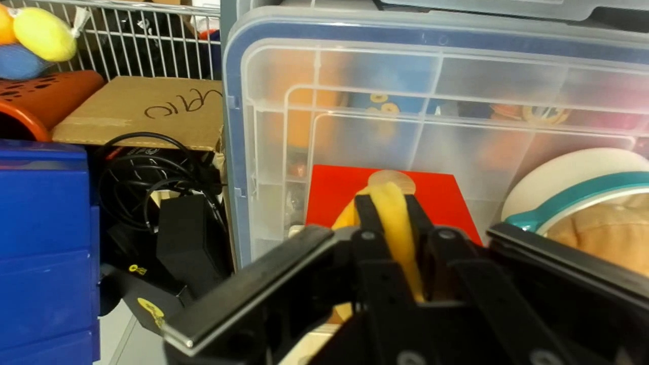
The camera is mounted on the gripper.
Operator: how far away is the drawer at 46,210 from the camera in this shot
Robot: 40.5 centimetres
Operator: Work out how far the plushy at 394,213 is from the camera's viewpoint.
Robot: 15.0 centimetres
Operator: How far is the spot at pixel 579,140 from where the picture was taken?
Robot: 29.3 centimetres
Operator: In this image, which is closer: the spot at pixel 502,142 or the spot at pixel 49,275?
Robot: the spot at pixel 502,142
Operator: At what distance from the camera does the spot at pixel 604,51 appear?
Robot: 25.0 centimetres
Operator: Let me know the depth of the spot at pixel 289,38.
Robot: 25.3 centimetres
